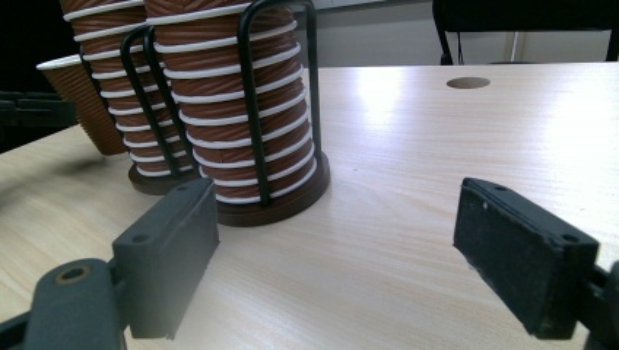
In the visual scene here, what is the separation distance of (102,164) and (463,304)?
37.7 cm

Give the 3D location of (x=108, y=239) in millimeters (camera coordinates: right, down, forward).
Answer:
(-146, 48, 230)

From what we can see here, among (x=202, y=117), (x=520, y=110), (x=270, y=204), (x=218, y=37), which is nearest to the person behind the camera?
(x=218, y=37)

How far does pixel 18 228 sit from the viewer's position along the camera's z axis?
0.869ft

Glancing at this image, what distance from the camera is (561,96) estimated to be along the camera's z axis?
1.043 feet

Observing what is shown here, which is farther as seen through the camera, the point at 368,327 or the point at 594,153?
the point at 594,153

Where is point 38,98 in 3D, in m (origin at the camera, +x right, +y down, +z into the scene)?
(-0.248, -0.070, 0.289)

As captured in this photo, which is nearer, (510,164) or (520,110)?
(510,164)

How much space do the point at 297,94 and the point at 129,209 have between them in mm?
173

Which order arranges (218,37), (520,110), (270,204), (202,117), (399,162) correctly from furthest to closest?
(520,110) > (399,162) > (270,204) > (202,117) > (218,37)

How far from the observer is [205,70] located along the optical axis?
17.1 cm

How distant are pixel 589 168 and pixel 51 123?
0.426m

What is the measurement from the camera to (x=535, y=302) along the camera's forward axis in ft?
0.228

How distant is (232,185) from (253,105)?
0.060 metres

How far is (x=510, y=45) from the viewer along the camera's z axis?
1328 mm

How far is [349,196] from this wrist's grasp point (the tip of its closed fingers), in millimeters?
120

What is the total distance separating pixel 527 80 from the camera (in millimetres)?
372

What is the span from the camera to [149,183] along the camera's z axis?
27.3 cm

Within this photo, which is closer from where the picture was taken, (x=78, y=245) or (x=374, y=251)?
(x=374, y=251)

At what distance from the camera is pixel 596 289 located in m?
0.062

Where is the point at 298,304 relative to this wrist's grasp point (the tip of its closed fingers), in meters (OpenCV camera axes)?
(-0.014, 0.058, 0.046)

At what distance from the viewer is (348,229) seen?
7.86 inches

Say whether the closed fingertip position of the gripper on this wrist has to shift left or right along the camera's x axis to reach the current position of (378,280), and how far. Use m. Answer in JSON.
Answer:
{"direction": "right", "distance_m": 0.027}

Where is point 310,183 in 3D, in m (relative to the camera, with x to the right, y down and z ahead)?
(0.001, 0.006, 0.230)

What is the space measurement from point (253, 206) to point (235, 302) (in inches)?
2.64

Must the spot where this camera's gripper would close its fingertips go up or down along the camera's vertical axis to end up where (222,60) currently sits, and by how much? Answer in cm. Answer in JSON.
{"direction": "up", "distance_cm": 6.8}

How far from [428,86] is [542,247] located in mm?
379
